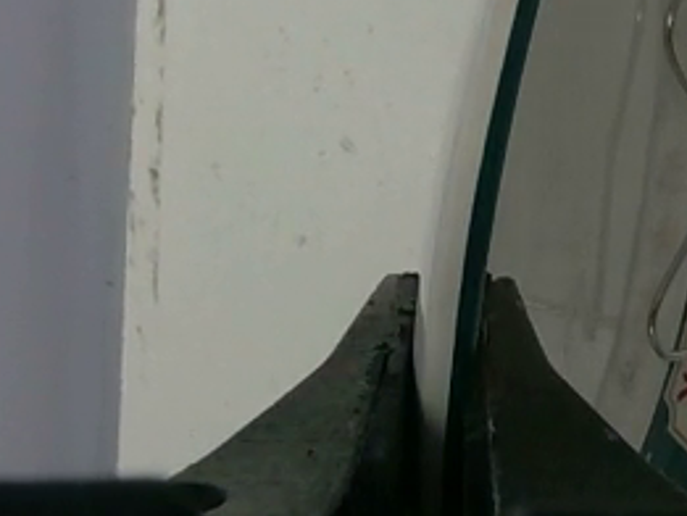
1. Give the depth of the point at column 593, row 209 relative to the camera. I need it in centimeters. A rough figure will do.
20 cm.
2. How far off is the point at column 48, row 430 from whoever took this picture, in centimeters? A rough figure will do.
50 cm.
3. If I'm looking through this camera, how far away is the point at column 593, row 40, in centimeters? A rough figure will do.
18 cm.
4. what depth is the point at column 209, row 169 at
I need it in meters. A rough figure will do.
0.42 m.
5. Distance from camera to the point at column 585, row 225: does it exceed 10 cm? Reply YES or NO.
YES.
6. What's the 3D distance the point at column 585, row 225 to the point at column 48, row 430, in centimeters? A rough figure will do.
36 cm.
